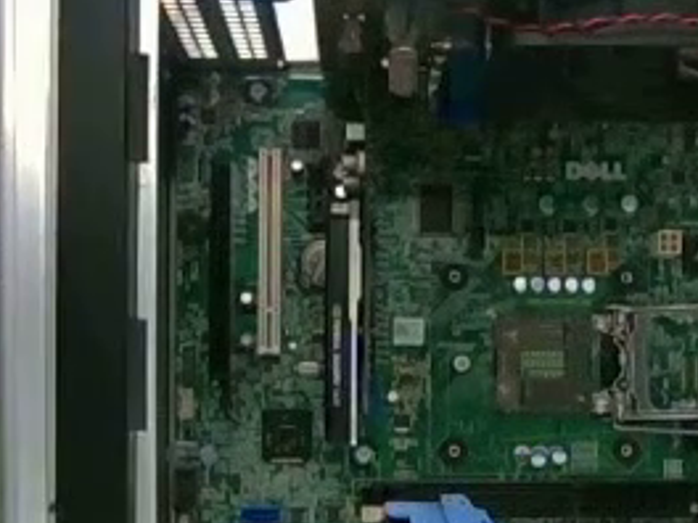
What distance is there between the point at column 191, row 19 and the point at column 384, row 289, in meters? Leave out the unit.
0.135
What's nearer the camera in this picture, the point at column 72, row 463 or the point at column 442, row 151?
point at column 72, row 463
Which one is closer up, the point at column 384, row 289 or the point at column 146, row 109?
point at column 146, row 109
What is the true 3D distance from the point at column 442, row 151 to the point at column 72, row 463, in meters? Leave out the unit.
0.230
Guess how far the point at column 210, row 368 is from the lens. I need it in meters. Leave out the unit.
0.446
